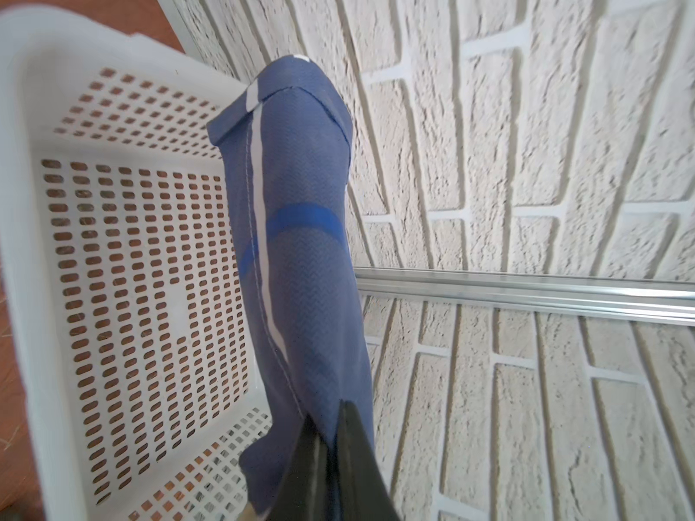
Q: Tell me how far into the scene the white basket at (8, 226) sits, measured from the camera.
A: 111 mm.
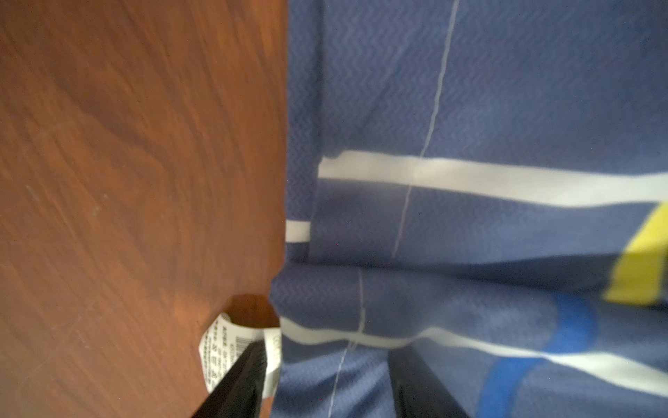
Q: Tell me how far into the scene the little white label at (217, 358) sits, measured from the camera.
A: 115 mm.
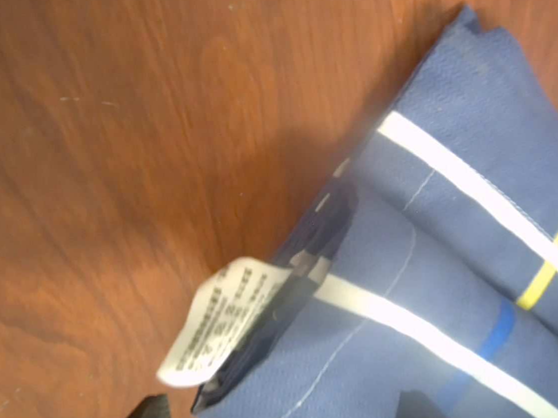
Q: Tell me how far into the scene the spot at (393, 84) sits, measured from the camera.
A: 121 mm.
